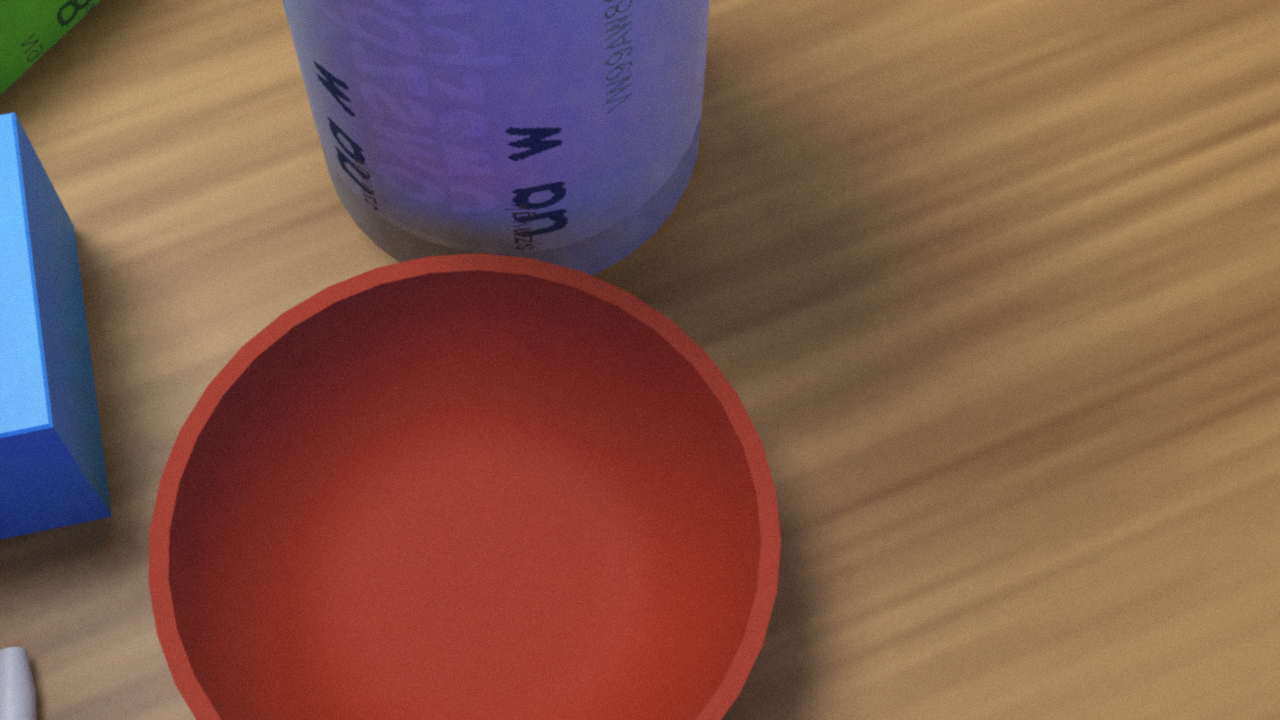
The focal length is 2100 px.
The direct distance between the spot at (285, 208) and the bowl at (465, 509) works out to 7 cm.
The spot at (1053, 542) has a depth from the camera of 35 cm.
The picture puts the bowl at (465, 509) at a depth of 35 cm.
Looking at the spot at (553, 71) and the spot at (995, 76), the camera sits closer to the spot at (553, 71).
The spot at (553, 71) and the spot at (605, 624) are 9 cm apart.
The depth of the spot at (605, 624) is 34 cm.
